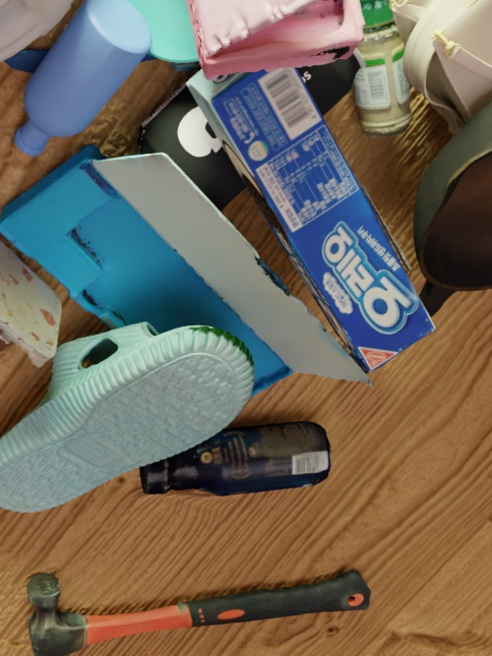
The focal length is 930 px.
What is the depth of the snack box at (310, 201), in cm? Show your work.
Edges: (201, 70), (379, 367)
Physical size ≈ 22.0 cm
Apparent size = √((379 - 201)² + (367 - 70)²) = 346 px
Distance from the camera = focal length · physical size / apparent size = 930 · 22.0 / 346 = 59.1 cm
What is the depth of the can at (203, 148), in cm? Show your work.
Edges: (204, 194), (353, 57)
Physical size ≈ 13.5 cm
Apparent size = √((353 - 204)² + (194 - 57)²) = 202 px
Distance from the camera = focal length · physical size / apparent size = 930 · 13.5 / 202 = 62.2 cm
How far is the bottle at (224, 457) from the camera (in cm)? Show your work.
Edges: (140, 472), (331, 450)
Physical size ≈ 16.2 cm
Apparent size = √((331 - 140)² + (472 - 450)²) = 192 px
Distance from the camera = focal length · physical size / apparent size = 930 · 16.2 / 192 = 78.5 cm
